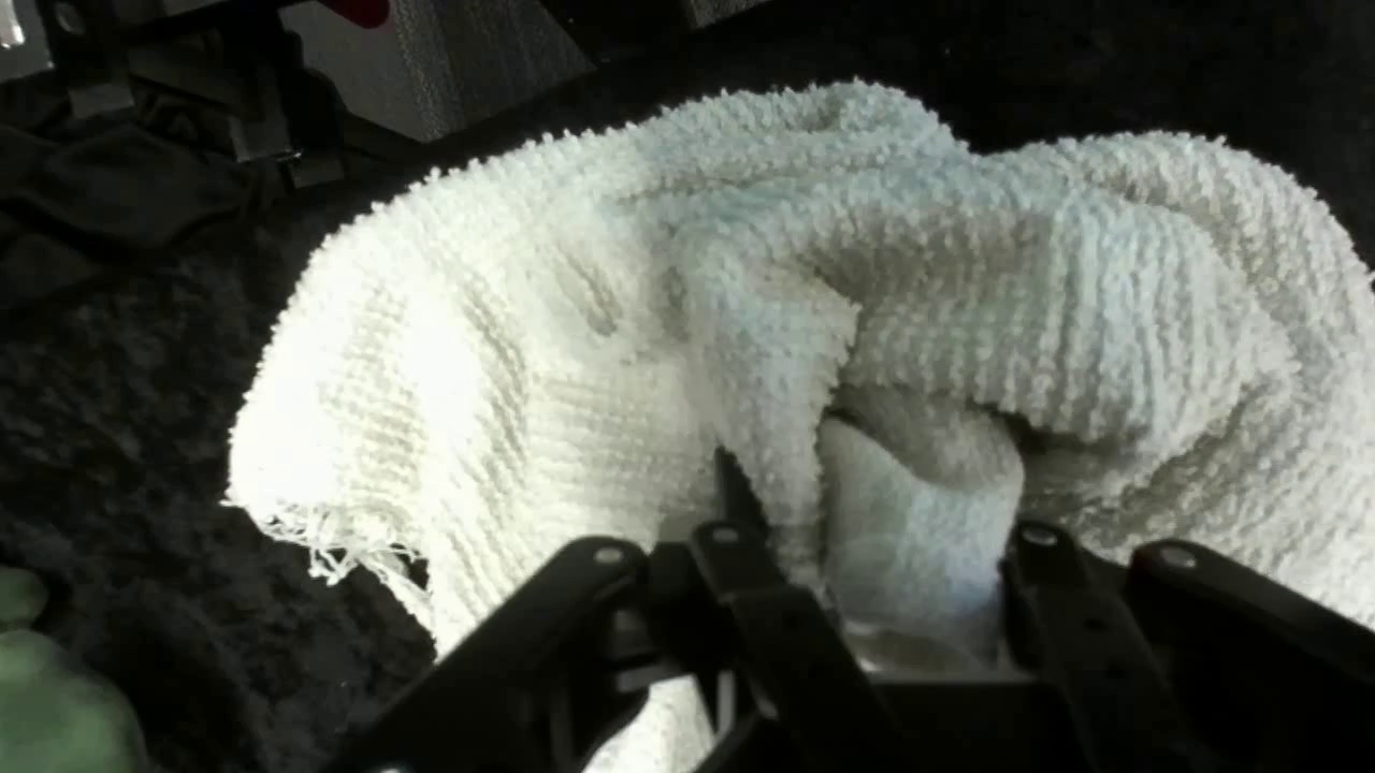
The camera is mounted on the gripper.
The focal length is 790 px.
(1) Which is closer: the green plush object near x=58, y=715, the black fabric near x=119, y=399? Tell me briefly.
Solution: The green plush object is closer.
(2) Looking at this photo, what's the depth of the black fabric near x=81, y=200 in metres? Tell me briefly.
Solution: I'd estimate 1.107 m.
